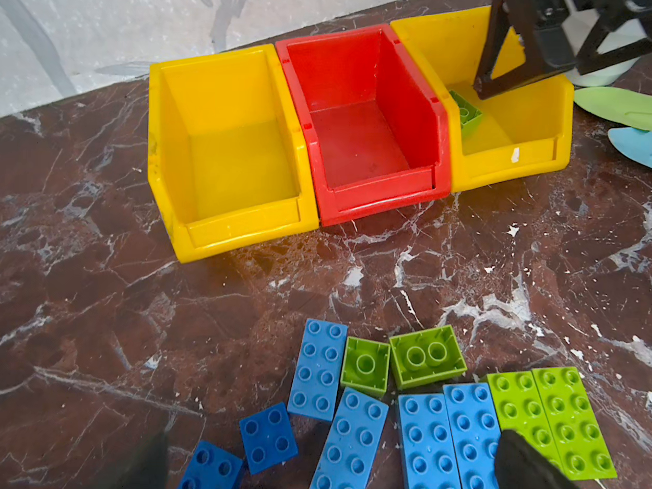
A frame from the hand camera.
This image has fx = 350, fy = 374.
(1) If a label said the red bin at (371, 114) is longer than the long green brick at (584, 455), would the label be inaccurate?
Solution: No
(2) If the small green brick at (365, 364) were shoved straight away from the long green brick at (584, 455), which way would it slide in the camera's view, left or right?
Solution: Left
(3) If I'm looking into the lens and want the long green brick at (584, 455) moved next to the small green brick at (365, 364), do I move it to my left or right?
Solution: Right
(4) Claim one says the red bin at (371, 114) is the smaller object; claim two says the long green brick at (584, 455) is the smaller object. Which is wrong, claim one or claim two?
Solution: Claim one
